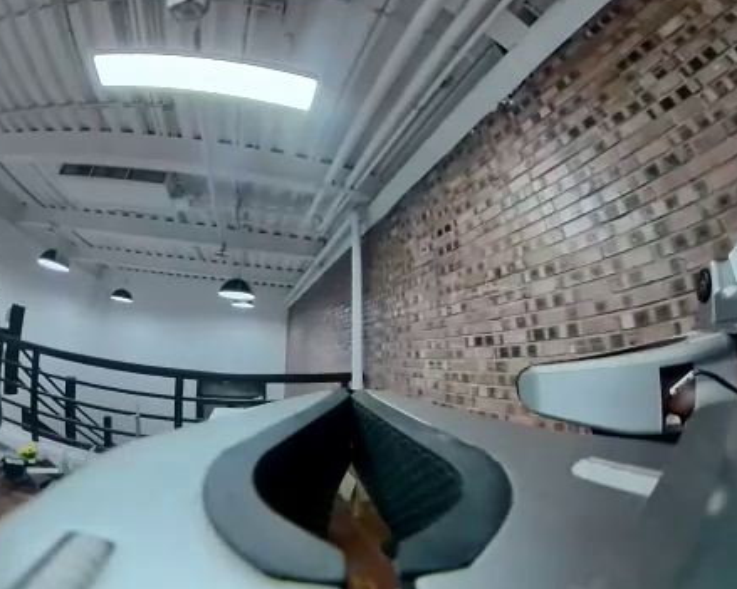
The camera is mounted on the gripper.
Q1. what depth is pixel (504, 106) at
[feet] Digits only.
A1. 3.4

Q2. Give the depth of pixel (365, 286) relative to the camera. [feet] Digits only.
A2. 8.3

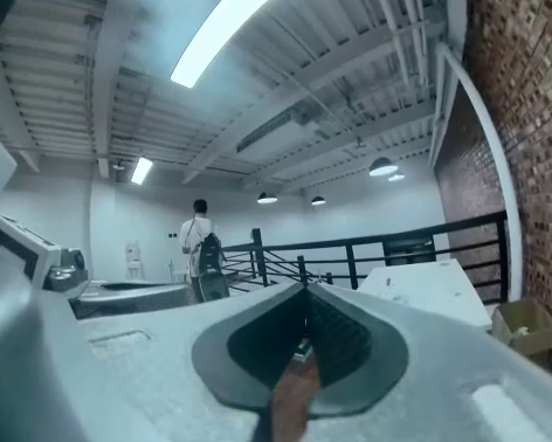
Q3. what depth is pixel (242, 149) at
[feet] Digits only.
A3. 10.1

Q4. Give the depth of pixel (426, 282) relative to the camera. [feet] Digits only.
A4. 2.4

